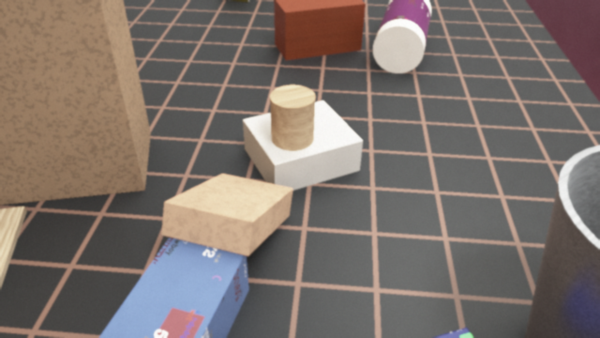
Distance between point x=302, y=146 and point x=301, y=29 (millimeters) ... 183
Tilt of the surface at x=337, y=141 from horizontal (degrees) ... 1
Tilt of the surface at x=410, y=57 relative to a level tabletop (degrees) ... 90
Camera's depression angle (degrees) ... 38
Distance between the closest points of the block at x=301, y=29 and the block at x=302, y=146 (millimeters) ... 120
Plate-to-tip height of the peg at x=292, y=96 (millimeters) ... 32
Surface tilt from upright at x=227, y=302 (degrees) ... 0
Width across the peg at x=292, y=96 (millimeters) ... 28
